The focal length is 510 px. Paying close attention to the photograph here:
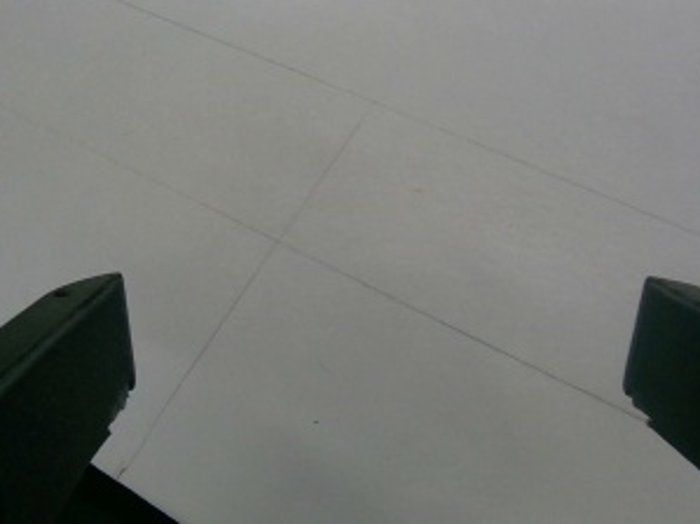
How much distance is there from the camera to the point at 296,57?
272mm

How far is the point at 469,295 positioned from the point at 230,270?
0.100 m

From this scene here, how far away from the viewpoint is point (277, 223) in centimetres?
22.4

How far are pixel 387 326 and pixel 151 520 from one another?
110mm

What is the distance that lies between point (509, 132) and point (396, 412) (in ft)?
0.491

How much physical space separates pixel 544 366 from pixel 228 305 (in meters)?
0.127

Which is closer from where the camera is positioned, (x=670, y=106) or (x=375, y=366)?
(x=375, y=366)

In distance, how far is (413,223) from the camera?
22.7 centimetres

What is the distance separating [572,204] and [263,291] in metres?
0.144

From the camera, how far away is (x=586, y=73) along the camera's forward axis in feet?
0.903

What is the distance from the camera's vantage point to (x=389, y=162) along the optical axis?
0.242 metres

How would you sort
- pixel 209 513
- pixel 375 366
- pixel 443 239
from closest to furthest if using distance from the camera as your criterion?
1. pixel 209 513
2. pixel 375 366
3. pixel 443 239

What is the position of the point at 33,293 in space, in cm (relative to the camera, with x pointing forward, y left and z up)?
(20.3, 13.0, -1.3)

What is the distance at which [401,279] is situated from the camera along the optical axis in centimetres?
21.4

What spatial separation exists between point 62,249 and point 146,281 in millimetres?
42

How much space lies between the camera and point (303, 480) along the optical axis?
6.94 inches

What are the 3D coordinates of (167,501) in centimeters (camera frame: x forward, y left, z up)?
(17.1, 6.3, -8.3)

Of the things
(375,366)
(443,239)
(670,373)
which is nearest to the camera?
(670,373)

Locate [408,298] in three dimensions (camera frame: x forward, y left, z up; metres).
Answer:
(0.210, -0.024, -0.015)

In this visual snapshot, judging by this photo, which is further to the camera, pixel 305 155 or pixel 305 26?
pixel 305 26

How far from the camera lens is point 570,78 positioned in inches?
10.76

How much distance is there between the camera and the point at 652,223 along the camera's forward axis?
233 millimetres
